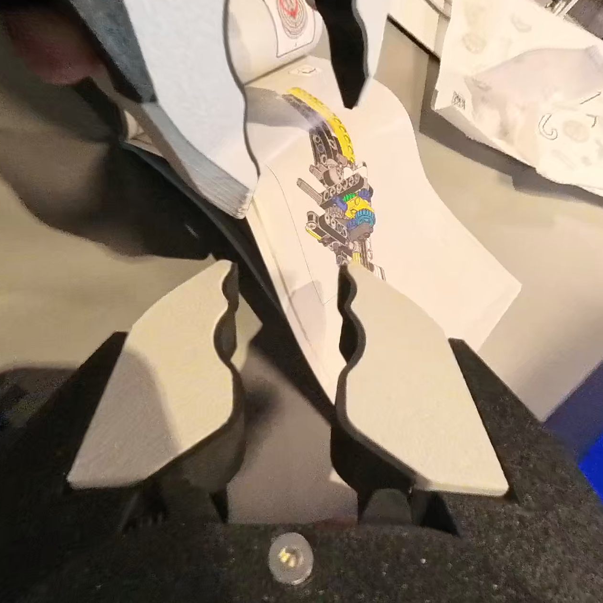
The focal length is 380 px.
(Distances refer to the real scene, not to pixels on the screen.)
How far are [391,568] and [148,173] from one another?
0.587ft

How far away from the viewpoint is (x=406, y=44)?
0.27 meters

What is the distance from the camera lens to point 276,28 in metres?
0.19

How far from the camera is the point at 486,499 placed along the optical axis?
6.3cm

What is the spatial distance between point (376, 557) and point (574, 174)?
11.23 inches

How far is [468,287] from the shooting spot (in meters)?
0.21

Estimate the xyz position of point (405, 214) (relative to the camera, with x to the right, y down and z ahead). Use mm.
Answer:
(57, -49, 213)

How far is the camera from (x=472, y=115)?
0.854ft

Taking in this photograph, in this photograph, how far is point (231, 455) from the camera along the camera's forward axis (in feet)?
0.24

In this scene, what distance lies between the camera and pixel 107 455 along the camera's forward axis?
65 mm

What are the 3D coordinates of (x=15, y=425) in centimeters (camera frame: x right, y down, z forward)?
(-9.9, 4.2, 13.1)

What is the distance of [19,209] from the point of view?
0.15 m

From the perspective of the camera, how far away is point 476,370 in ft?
0.28

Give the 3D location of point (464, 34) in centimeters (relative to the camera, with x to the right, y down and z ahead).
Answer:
(11.6, -19.3, 27.4)
